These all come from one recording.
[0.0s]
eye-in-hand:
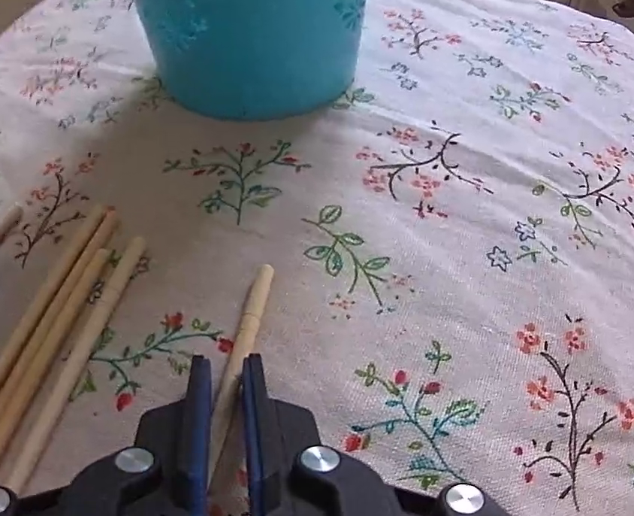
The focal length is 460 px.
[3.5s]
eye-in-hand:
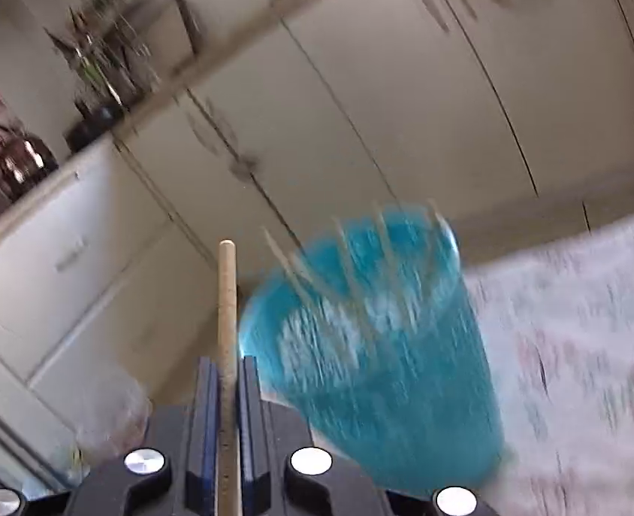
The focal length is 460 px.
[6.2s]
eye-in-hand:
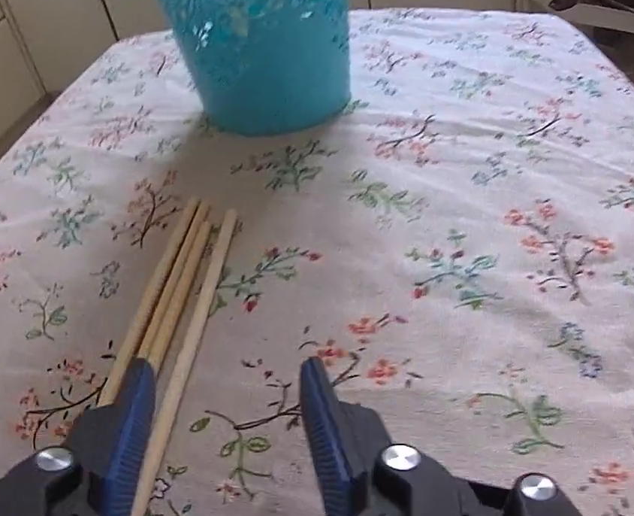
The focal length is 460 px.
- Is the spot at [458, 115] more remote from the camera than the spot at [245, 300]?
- yep
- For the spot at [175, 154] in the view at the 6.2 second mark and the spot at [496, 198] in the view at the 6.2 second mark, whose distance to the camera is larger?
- the spot at [175, 154] in the view at the 6.2 second mark
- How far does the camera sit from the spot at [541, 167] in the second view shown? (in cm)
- approximately 101.9 centimeters
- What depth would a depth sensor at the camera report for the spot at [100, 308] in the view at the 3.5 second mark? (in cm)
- approximately 125.4 centimeters
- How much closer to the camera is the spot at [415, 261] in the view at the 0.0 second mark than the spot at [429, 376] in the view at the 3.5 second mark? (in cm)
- 6.6 centimeters
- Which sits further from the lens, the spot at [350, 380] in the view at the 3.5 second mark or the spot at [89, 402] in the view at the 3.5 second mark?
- the spot at [89, 402] in the view at the 3.5 second mark
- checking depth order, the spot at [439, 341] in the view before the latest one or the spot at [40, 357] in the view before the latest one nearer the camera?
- the spot at [439, 341] in the view before the latest one
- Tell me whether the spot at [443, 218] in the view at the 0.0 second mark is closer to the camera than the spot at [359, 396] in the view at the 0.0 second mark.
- nope
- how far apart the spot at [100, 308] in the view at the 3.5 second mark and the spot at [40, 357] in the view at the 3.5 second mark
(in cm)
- approximately 24.7 centimeters
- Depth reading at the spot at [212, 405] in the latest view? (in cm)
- approximately 15.2 centimeters
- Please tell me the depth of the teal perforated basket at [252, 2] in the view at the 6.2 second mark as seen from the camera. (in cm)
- approximately 20.9 centimeters
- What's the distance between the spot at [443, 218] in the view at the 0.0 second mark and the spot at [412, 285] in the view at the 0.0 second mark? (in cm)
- approximately 3.4 centimeters
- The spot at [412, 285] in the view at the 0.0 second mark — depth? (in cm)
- approximately 15.0 centimeters
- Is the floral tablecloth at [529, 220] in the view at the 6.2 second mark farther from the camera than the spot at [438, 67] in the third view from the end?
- nope
